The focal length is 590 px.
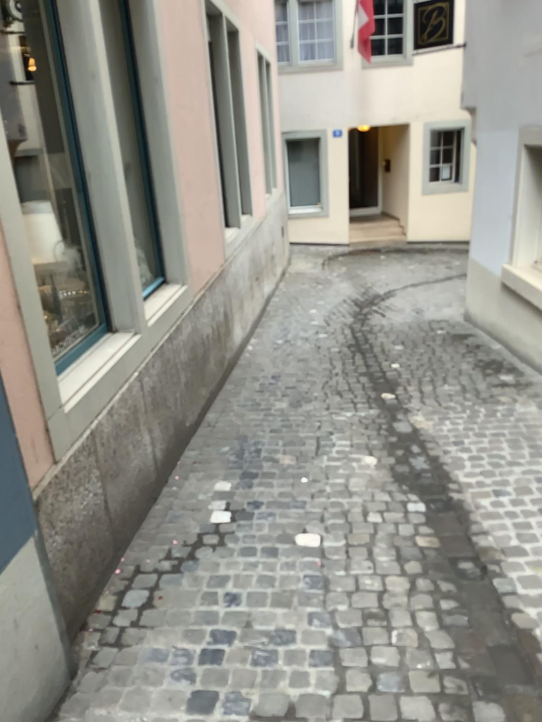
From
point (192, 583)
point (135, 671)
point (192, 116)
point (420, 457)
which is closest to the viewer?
point (135, 671)

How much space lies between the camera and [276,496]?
3.14 m

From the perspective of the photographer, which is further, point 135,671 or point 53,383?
point 53,383

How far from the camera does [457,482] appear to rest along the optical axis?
3.19 metres

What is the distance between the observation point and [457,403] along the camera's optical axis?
13.9ft

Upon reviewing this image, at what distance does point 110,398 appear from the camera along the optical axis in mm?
2600

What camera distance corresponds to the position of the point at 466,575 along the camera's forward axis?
242cm

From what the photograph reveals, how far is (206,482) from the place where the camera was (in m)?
3.33

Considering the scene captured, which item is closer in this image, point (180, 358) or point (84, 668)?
point (84, 668)

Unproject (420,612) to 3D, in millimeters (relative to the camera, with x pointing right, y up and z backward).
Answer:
(568, -976, -2223)

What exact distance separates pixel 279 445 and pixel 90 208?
6.02 feet

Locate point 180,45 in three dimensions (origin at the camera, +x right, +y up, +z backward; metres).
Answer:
(-0.61, 2.11, -4.04)

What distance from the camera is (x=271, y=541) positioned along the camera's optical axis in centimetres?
272

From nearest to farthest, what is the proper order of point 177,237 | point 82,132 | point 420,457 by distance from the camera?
point 82,132 < point 420,457 < point 177,237

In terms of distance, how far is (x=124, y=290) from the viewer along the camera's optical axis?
3.03 metres

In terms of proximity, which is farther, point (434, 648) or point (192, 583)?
point (192, 583)

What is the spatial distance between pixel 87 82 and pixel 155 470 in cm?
197

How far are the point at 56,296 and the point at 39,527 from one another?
1264mm

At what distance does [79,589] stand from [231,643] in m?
0.60

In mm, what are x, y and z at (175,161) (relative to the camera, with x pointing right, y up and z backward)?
(-629, 1277, -3918)

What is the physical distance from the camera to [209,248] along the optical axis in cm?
473

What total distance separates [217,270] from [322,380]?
1.25 meters

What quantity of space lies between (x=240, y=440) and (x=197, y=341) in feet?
2.59
